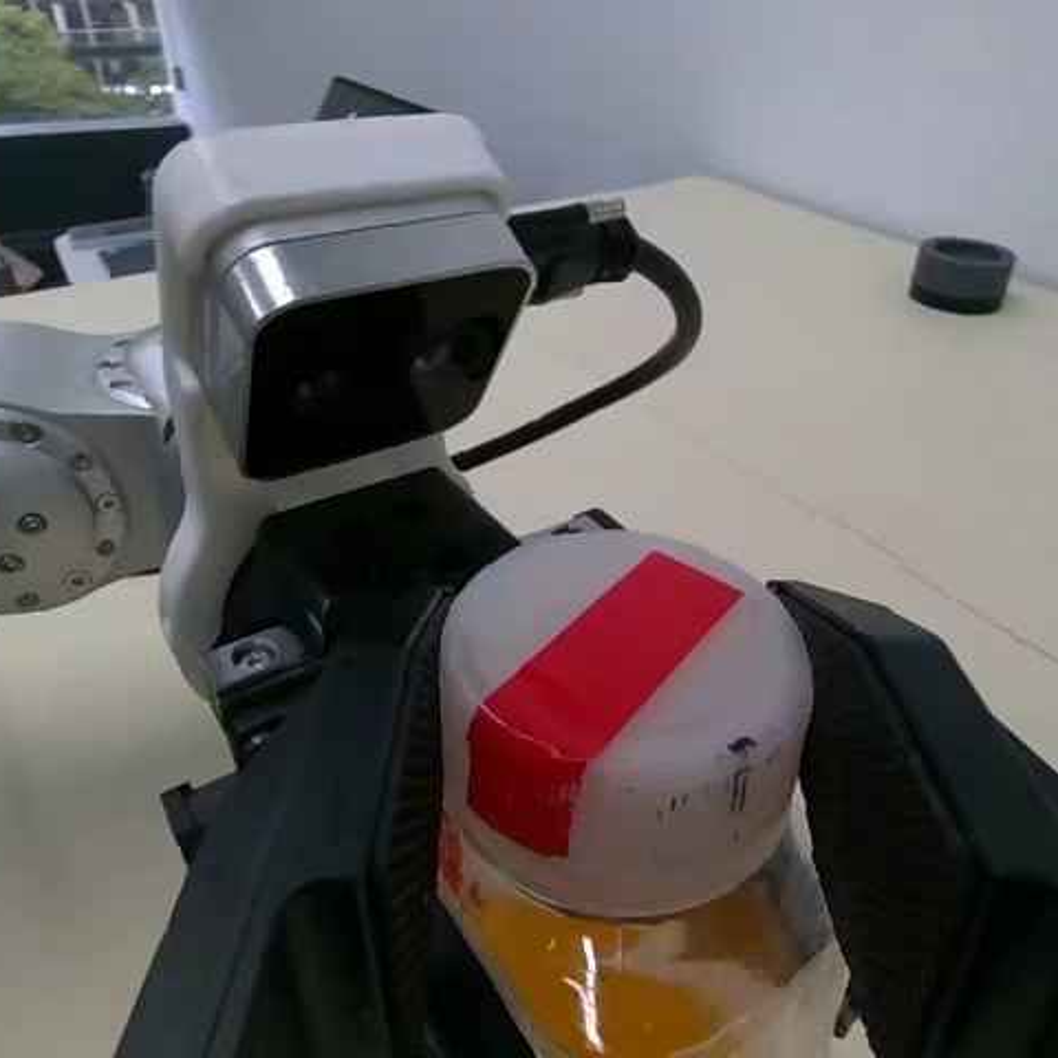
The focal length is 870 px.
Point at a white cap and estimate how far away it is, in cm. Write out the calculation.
Position in the image: (629, 677)
Edge pixels: (625, 534), (625, 915)
Size in the image = 915 - 534 = 381 px
True size ≈ 4.0 cm
Distance = focal length * true size / size in the image = 870 * 4.0 / 381 = 9.1 cm
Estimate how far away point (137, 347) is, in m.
0.209
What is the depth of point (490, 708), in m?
0.081
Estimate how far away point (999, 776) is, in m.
0.064
